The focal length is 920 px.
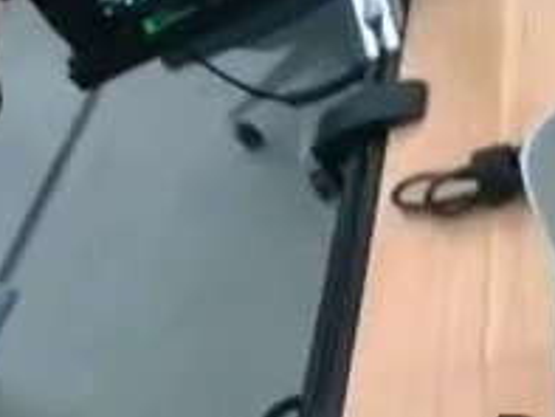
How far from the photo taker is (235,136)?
233.8 centimetres

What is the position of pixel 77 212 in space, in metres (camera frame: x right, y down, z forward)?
(-0.551, 0.018, 2.584)

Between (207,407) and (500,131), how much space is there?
1379mm

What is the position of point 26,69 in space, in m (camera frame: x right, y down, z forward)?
(-0.974, -0.536, 3.705)

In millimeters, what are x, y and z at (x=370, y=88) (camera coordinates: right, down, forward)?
(48, -59, 466)

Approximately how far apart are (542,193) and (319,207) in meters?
1.667

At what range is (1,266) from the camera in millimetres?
2637

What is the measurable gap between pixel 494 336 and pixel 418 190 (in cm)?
9.6

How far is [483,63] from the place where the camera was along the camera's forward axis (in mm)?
439

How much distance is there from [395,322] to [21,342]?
2055 millimetres

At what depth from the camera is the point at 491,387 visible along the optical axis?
1.007ft

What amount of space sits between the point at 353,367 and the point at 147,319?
1.697 metres

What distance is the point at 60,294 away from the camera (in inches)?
91.51

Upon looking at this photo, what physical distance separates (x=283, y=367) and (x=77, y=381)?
59.0cm

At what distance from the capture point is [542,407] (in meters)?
0.288

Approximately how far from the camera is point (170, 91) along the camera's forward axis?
2.767 metres

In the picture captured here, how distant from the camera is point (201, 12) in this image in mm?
659

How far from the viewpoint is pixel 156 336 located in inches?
76.65
